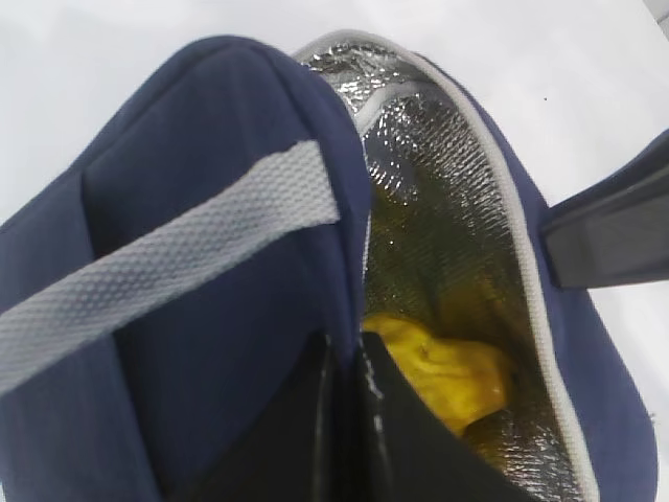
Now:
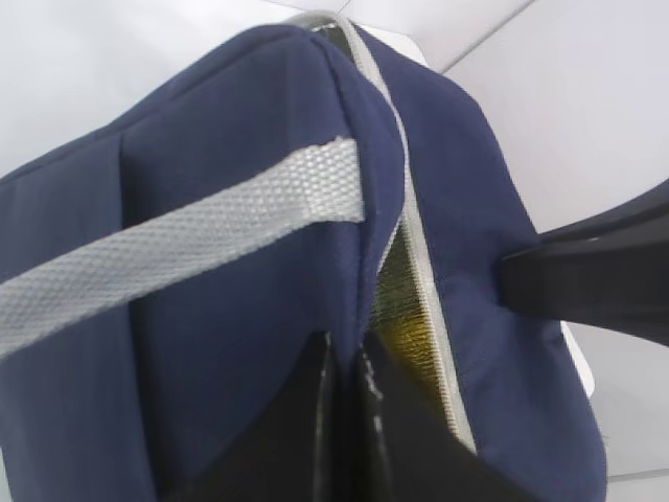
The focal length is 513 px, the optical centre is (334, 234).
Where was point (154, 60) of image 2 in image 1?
[418, 50]
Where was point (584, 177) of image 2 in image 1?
out of view
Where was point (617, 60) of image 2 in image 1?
out of view
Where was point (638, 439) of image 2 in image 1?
out of view
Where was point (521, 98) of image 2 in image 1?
out of view
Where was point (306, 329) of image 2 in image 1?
moved
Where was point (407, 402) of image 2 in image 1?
on the gripper
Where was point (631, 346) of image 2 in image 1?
out of view
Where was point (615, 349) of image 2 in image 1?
out of view
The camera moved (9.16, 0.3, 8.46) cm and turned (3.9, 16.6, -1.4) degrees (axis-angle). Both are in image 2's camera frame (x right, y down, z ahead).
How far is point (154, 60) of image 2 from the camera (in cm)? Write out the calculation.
Same point in image 1: (418, 50)
Lens distortion: small
With the camera's turn undone = (418, 50) rotated by (-3.9, -16.6, 1.4) degrees = (272, 90)
Shift in x = 272 - 154 = 118 px
Pixels from centre = 272 - 334 = -62 px
Depth = (focal length · move right - pixels from centre · move ahead) / shift = (513 · 9.16 - (-62) · 8.46) / 118 = (4699.08 - (-524.52)) / 118 = 5223.6 / 118 = 44.3 cm
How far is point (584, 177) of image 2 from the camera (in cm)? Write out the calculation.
Same point in image 1: out of view, so can't triangulate
Depth by eye ≈ 75.8 cm
